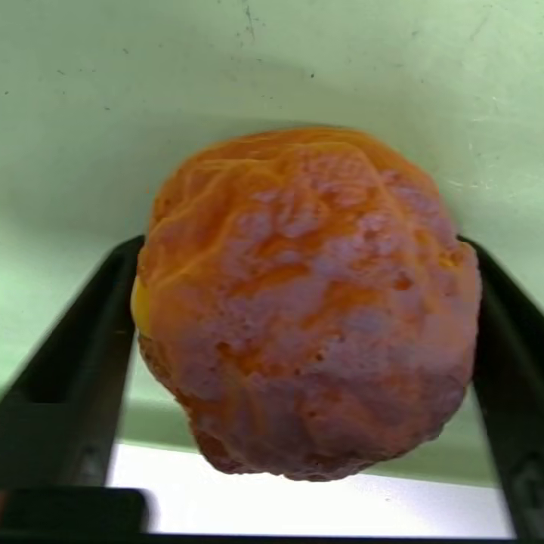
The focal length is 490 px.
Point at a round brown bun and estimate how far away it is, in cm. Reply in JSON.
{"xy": [307, 302], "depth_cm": 7.2}
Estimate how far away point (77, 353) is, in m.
0.085
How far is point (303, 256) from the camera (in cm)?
7.3
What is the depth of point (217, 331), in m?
0.075
